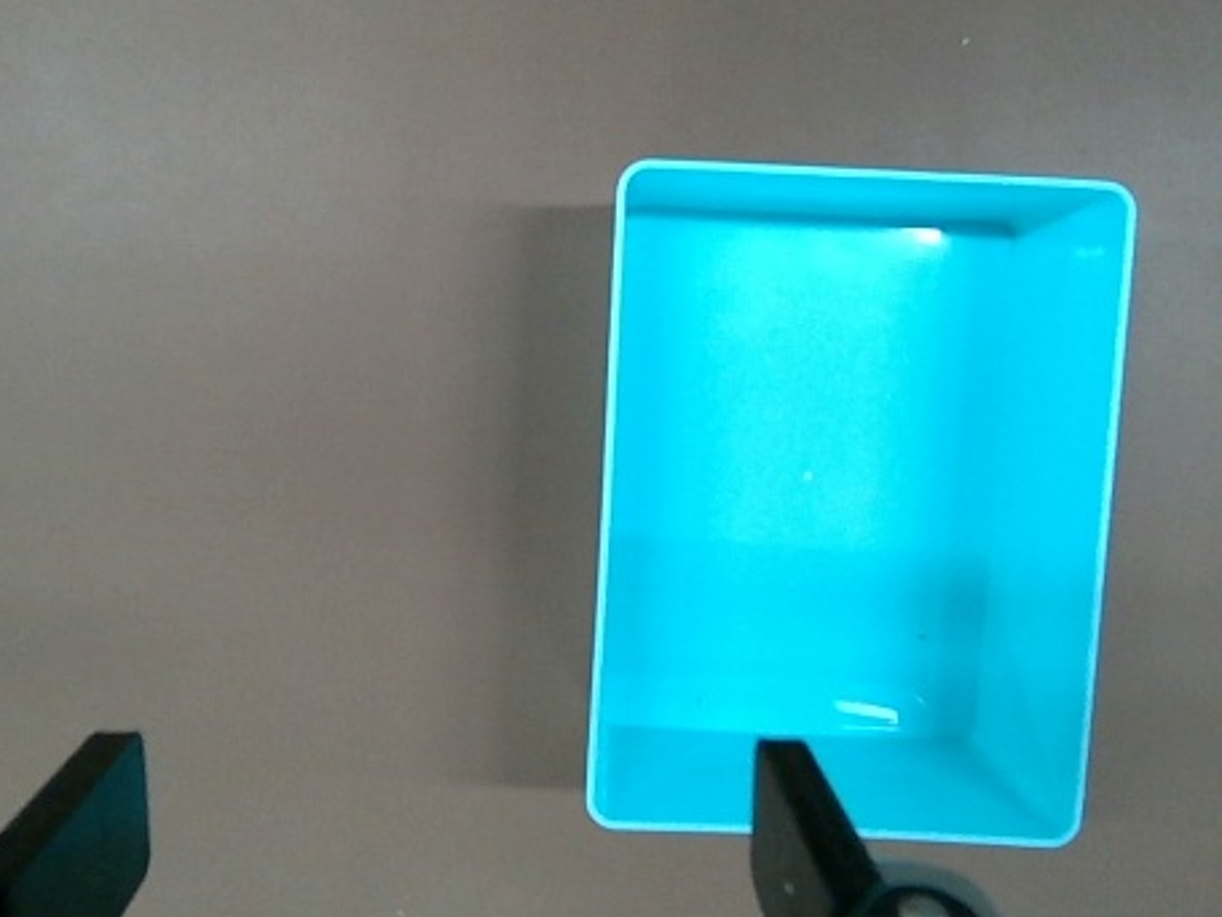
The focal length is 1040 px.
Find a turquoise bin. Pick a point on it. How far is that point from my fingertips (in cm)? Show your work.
Where the fingertips would meet: pixel (460, 762), depth: about 16.4 cm
Turquoise bin: pixel (864, 382), depth: about 58.3 cm
Ahead = object depth - fingertip depth = 58.3 - 16.4 = 41.9 cm
Right of the fingertips: about 19.9 cm
Down from the fingertips: about -6.1 cm
Straight-line distance = sqrt(ahead^2 + right^2 + down^2) = sqrt(41.9^2 + 19.9^2 + (-6.1)^2) = 46.8 cm
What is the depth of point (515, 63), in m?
0.573
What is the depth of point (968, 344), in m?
0.580
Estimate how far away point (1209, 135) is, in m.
0.571
